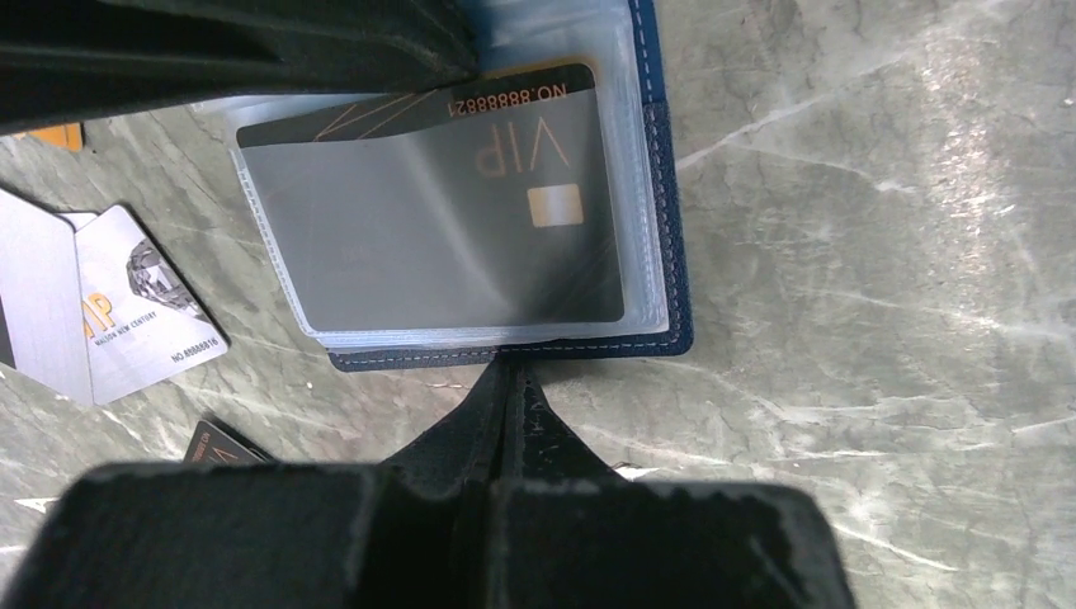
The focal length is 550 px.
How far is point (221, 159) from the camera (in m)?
0.15
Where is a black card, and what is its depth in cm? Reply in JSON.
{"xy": [435, 197], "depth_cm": 12.4}
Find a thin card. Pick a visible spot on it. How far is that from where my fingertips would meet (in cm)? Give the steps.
Where the fingertips would meet: pixel (514, 372), depth ≈ 14.9 cm
Thin card: pixel (151, 335), depth ≈ 18.5 cm
Ahead = object depth − fingertip depth = 18.5 − 14.9 = 3.6 cm
Right of the fingertips ≈ -12.5 cm
Down from the fingertips ≈ -0.8 cm
Distance = √(ahead² + right² + down²) = √(3.6² + (-12.5)² + (-0.8)²) = 13.0 cm
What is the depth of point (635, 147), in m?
0.11
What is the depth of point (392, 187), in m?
0.12
